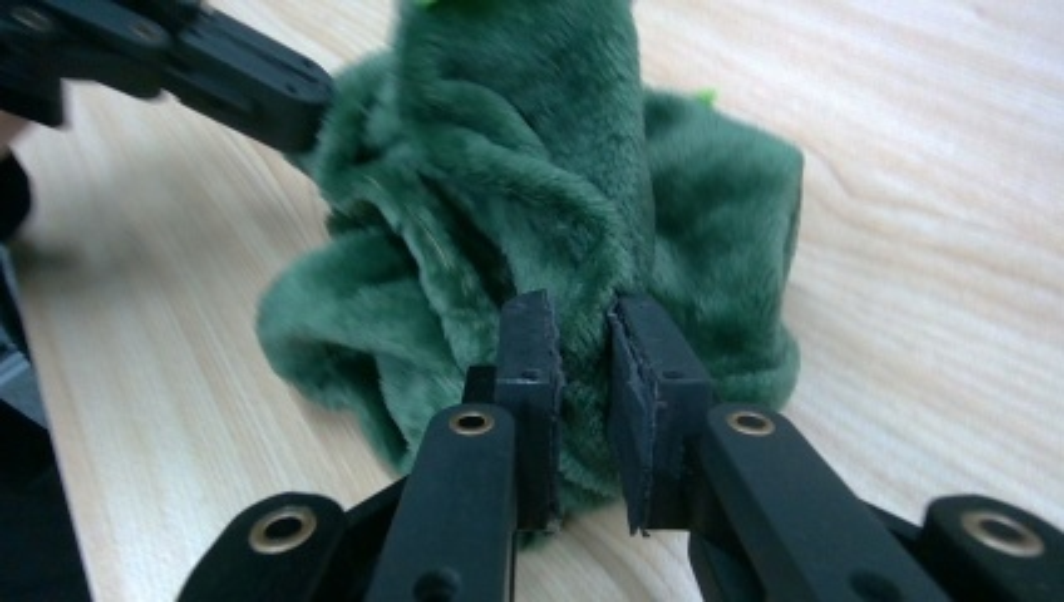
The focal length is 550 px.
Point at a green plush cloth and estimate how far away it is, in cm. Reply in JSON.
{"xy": [518, 176], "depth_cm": 9.8}
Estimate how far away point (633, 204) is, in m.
0.10
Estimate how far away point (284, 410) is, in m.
0.17
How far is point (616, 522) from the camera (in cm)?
13.4
